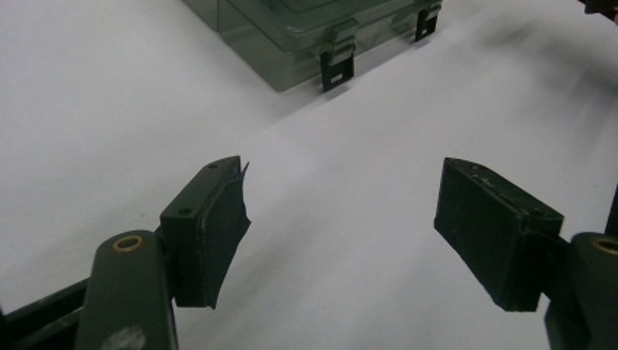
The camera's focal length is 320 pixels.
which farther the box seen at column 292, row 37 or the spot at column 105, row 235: box seen at column 292, row 37
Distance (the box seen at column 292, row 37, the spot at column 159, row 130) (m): 0.084
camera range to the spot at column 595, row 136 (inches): 10.6
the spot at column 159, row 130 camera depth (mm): 165
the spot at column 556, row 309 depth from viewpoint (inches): 2.6
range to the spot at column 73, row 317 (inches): 2.3
